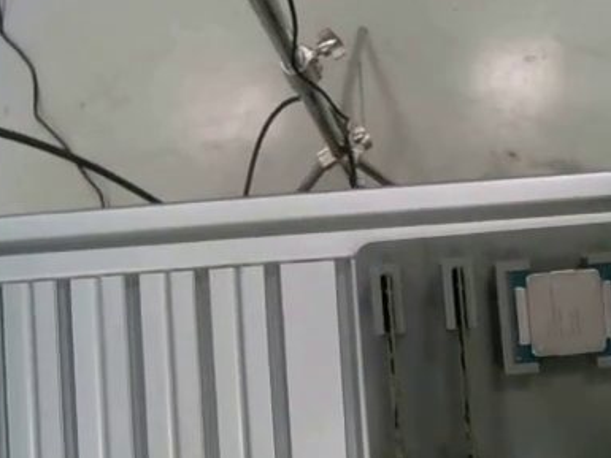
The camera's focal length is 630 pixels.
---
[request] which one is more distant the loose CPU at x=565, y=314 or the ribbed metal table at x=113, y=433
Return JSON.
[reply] {"result": "ribbed metal table"}
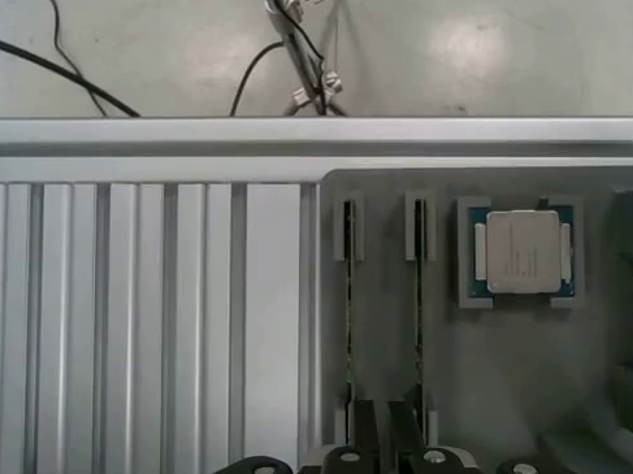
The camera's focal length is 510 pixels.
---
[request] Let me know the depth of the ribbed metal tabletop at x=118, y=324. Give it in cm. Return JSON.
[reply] {"result_cm": 30.0}
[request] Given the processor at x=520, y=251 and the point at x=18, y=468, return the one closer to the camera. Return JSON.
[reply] {"result": "processor at x=520, y=251"}
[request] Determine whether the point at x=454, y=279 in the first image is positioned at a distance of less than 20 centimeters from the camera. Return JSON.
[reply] {"result": false}
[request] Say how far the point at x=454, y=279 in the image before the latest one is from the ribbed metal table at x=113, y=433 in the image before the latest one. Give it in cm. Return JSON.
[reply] {"result_cm": 20.8}
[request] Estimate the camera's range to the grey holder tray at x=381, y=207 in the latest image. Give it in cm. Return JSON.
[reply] {"result_cm": 27.9}
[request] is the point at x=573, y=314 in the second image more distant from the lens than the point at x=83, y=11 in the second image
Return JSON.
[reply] {"result": false}
